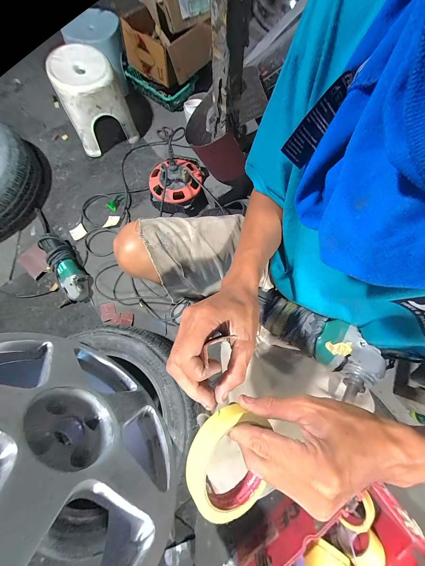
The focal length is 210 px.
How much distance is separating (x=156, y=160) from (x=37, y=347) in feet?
2.75

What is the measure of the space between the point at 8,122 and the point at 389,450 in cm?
173.2

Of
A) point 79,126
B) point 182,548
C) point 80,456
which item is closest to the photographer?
point 80,456

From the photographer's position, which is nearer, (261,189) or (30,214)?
(261,189)

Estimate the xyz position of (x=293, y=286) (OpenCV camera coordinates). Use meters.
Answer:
(0.145, 0.007, 0.372)

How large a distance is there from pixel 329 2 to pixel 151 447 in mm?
701

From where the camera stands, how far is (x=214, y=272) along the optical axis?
0.38 m

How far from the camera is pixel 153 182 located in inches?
31.17

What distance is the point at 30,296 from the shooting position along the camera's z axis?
2.562 feet

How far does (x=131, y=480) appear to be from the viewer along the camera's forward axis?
1.165ft

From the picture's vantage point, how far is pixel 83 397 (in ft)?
1.43

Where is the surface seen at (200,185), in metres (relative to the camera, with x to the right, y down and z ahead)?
(-0.044, -0.360, 0.769)

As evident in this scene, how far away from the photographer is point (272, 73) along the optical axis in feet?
2.02

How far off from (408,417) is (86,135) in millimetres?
1529

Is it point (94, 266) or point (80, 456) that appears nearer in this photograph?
point (80, 456)

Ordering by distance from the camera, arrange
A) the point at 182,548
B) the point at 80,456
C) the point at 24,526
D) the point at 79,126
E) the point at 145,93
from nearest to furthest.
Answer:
1. the point at 24,526
2. the point at 80,456
3. the point at 182,548
4. the point at 79,126
5. the point at 145,93

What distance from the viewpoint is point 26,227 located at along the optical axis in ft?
2.77

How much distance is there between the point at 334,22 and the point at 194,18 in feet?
3.29

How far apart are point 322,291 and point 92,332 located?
1.940 feet

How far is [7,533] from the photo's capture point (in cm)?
22.2

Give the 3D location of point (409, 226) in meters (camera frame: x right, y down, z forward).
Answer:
(0.094, -0.027, 0.099)

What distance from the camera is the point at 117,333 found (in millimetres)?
586

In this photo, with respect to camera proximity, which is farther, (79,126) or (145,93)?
(145,93)
